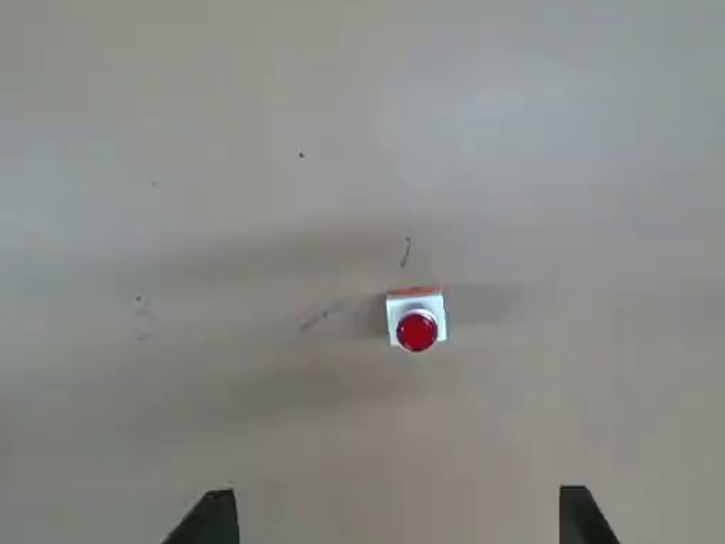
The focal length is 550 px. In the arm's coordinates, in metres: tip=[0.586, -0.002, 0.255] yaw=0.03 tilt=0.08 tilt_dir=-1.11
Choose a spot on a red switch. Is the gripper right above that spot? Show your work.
Red switch: pixel (417, 329)
Where the gripper would land: (411, 338)
Offset right in the picture ~ 0.003 m
Offset up in the picture ~ 0.005 m
Picture right, in the arm's axes = (cos(yaw), sin(yaw)) = (cos(0.03), sin(0.03)) = (1.000, 0.030)
Picture up, in the arm's axes = (-sin(yaw), cos(yaw)) = (-0.030, 1.000)
Move = offset right * picture right + offset up * picture up = 0.003 * (1.000, 0.030) + 0.005 * (-0.030, 1.000) = (0.003, 0.005) m
Goal = tip + move = (0.586, -0.002) + (0.003, 0.005) = (0.589, 0.003) m
Length of the move = sqrt(0.003**2 + 0.005**2) = 0.006 m
Lined up (within 0.02 m)? 0.006 < 0.02, so yes
